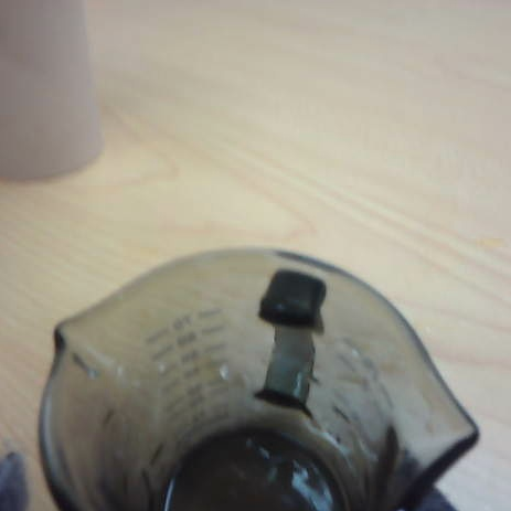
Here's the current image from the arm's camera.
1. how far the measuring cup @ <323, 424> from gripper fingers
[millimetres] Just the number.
42
